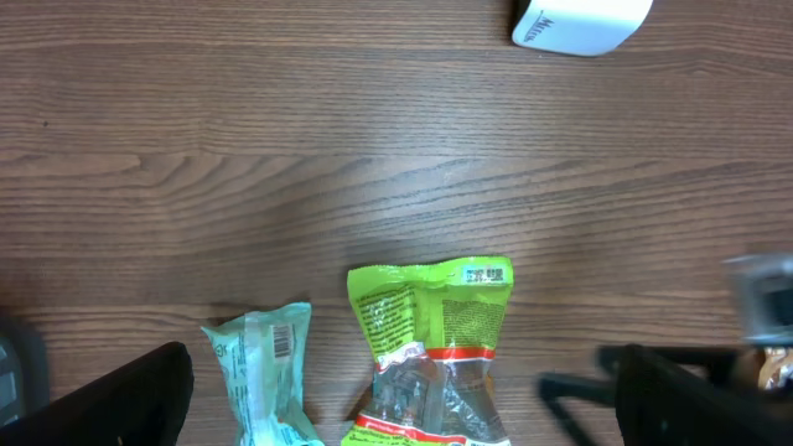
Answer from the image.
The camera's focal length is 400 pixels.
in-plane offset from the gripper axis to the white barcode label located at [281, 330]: left by 9.2cm, then down by 14.4cm
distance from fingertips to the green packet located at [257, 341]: 24.6cm
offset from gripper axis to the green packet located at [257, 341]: left by 10.8cm, then down by 14.5cm
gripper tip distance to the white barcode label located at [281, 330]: 24.7cm
